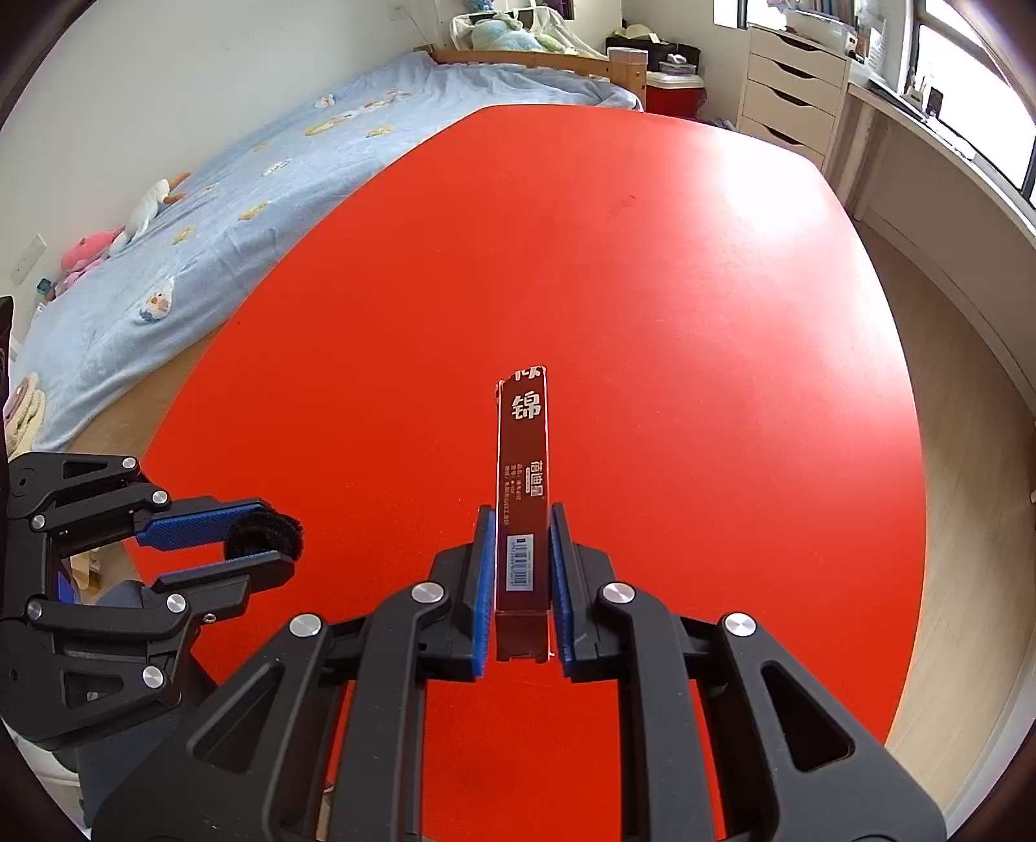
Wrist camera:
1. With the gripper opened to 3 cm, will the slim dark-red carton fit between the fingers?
Yes.
